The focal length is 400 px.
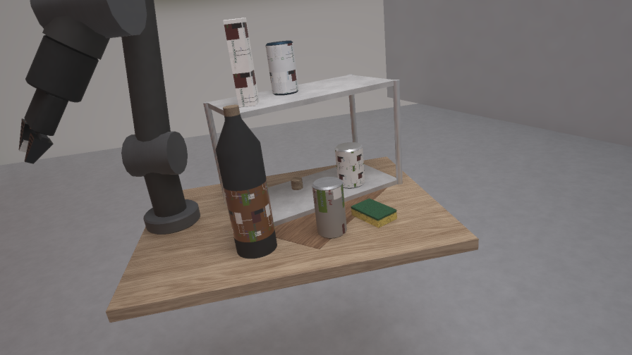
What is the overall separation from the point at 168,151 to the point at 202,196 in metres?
0.29

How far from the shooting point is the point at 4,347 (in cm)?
192.9

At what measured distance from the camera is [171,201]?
98.5cm

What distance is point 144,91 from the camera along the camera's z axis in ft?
3.00

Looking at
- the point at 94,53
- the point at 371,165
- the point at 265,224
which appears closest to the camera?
the point at 94,53

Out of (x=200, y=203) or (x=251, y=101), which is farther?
(x=200, y=203)

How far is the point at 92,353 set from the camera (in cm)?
183.1

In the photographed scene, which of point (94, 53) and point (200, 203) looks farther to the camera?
point (200, 203)

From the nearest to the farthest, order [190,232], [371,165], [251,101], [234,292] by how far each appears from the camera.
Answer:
[234,292]
[251,101]
[190,232]
[371,165]

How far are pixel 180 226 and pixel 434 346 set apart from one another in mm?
1205

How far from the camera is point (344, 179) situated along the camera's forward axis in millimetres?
1078

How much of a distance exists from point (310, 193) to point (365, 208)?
19.6 cm

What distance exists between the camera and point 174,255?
0.89m

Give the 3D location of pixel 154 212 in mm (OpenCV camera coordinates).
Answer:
(-401, 87, 1004)

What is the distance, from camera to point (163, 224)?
968 millimetres

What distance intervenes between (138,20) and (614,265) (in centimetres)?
233.6

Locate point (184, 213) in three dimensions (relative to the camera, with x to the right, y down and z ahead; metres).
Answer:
(-0.325, 0.090, 0.999)

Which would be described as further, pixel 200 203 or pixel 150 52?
pixel 200 203

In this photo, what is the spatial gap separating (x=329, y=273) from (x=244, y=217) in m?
0.20

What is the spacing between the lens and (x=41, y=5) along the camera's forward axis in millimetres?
550

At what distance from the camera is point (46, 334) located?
198.1cm

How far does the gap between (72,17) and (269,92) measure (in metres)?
0.53

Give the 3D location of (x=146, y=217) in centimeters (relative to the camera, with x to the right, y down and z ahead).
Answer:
(-42.2, 9.9, 100.4)
